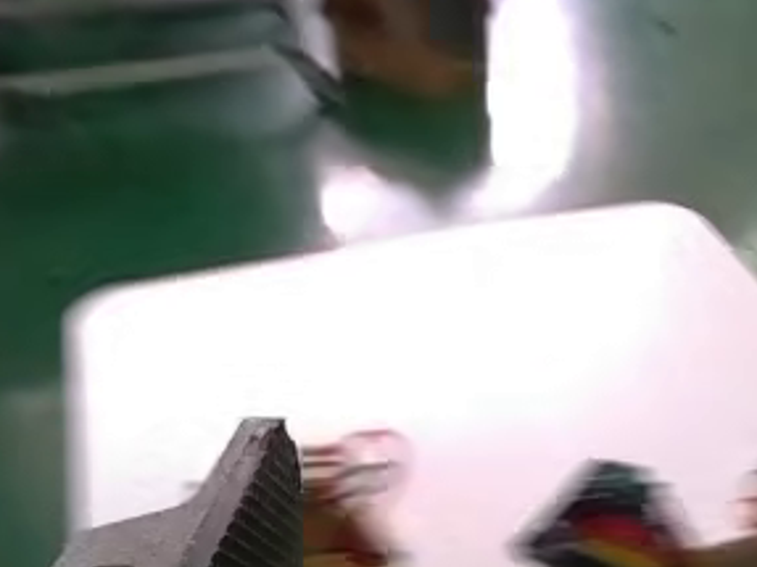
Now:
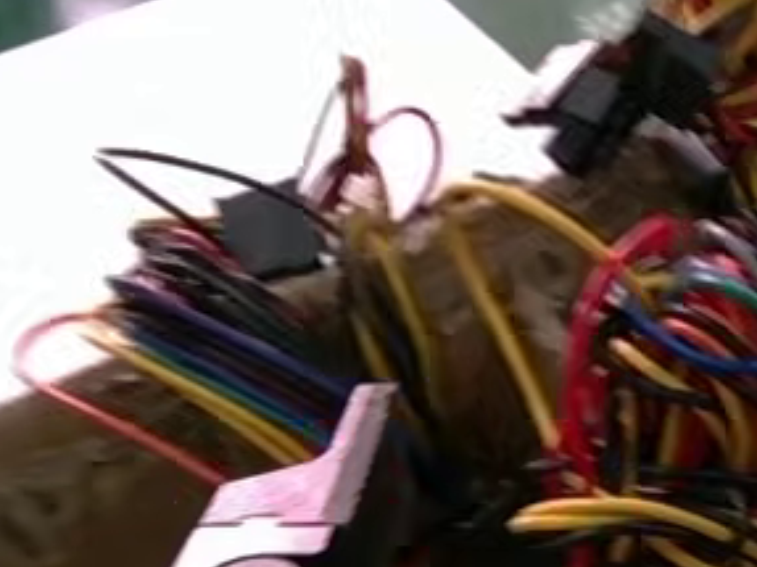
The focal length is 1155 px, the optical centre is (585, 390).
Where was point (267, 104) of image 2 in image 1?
[612, 320]
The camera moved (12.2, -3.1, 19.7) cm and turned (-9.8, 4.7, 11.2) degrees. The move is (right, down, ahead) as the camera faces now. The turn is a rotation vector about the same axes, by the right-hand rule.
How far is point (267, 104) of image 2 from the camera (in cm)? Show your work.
Match in image 1: (612, 320)
Lens distortion: small
Without the rotation = (612, 320) rotated by (9.8, -4.7, -11.2) degrees = (483, 124)
Disparity in x = 483 - 267 = 216 px
Pixels from centre = 483 - 585 = -102 px
Depth = (focal length * move right - pixels from centre * move ahead) / disparity = (1155 * 12.2 - (-102) * 19.7) / 216 = (14091 - (-2009.4)) / 216 = 16100.4 / 216 = 74.5 cm
